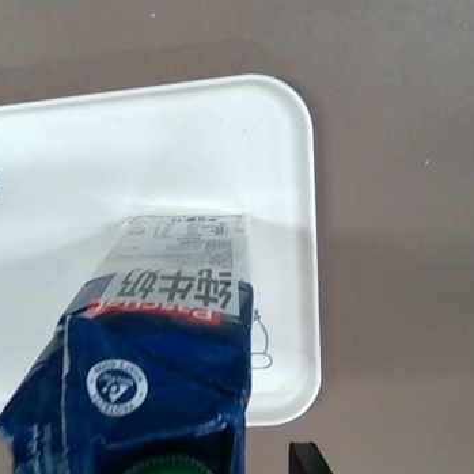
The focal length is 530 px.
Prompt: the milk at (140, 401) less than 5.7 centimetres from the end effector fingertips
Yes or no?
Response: Yes

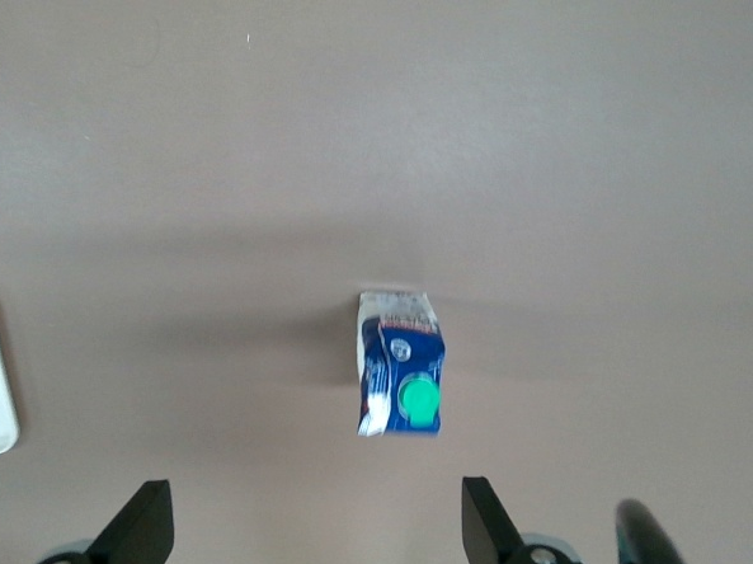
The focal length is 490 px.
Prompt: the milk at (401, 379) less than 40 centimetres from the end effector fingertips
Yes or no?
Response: Yes

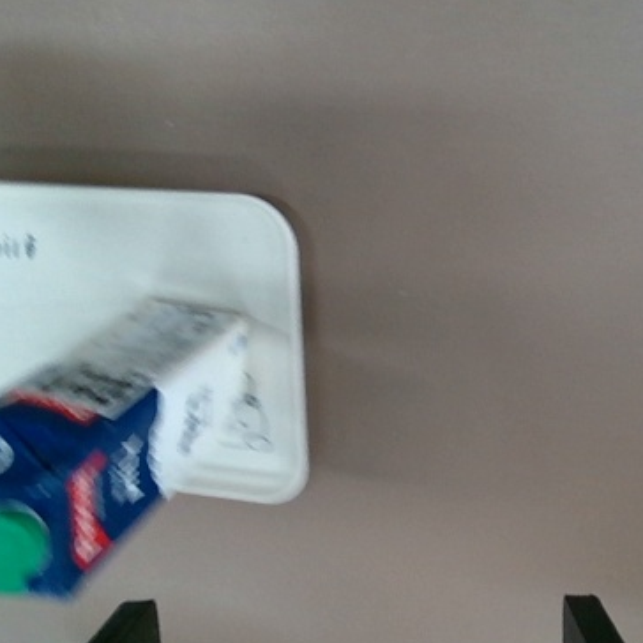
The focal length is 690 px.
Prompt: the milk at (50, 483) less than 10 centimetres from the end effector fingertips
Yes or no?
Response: No

